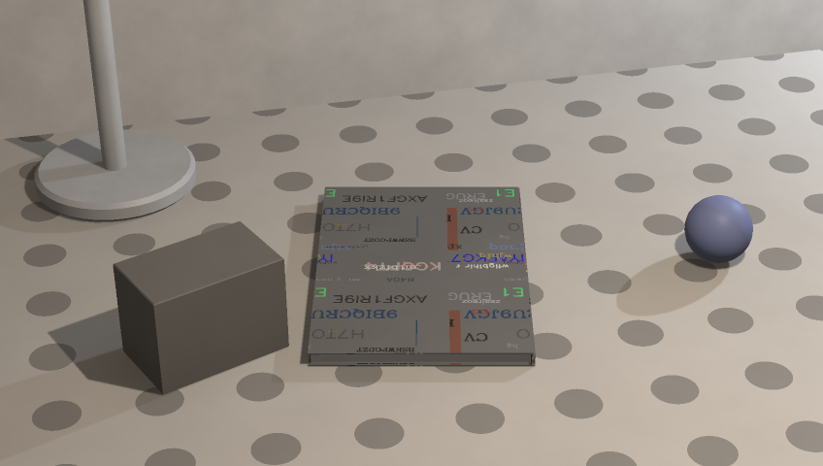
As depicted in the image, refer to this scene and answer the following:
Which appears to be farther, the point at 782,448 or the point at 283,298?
the point at 283,298

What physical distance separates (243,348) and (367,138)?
284mm

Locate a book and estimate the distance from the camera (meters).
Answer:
[421,279], 1.016 meters

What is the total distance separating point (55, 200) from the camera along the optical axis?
109.8cm

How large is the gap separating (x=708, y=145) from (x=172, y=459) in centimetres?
49.0

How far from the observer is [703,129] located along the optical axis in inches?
47.31

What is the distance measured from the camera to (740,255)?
1.055 m

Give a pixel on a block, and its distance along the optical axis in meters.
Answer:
(202, 306), 0.921 meters

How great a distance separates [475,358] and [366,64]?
66.3 centimetres

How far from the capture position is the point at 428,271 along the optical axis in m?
1.024

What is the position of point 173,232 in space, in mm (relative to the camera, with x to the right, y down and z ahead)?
(-157, 0, 1084)

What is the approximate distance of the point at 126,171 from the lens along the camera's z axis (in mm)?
1125

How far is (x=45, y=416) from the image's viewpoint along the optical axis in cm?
91.7

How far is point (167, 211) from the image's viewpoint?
110.7cm

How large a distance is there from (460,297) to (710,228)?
0.164 m

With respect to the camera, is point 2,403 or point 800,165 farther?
point 800,165

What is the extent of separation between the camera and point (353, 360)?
95.5cm

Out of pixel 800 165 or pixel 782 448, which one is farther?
pixel 800 165

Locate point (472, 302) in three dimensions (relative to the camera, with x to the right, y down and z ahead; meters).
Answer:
(0.037, 0.042, 0.994)
